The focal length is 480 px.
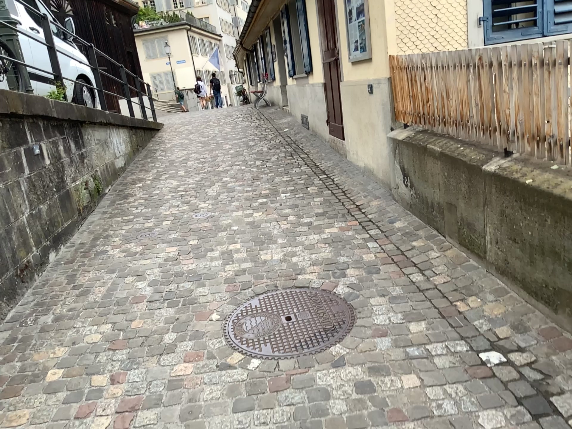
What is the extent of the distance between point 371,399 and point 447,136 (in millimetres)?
1920

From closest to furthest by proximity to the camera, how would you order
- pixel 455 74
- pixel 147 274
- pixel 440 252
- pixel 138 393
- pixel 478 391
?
1. pixel 478 391
2. pixel 138 393
3. pixel 455 74
4. pixel 440 252
5. pixel 147 274

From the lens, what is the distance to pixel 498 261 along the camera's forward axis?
267cm

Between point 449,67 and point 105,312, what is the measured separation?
2.65 metres

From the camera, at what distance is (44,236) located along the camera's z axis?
3896 mm

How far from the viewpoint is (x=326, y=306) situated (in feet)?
9.20

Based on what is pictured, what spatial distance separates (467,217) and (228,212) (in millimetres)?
2439

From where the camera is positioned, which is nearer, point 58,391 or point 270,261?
point 58,391

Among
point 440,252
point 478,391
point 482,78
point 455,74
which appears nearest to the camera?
point 478,391

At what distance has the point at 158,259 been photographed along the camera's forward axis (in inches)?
147

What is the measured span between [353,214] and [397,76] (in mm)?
1222

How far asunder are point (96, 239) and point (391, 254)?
2.67 meters

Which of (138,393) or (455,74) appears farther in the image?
(455,74)

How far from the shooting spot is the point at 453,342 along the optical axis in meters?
2.34

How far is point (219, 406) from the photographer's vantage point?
2.06m

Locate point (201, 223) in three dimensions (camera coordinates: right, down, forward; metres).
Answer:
(-0.75, 0.08, 4.47)

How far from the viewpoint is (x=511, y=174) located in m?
2.40

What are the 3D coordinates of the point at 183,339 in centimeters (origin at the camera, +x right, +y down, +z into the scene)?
(-54, 68, 261)

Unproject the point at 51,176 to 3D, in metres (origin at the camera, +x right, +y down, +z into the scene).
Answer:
(-2.06, -0.34, 4.26)

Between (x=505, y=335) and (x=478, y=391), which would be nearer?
(x=478, y=391)

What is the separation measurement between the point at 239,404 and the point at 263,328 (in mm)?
615

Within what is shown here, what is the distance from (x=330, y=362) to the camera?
229 cm

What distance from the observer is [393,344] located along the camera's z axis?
2.38 metres
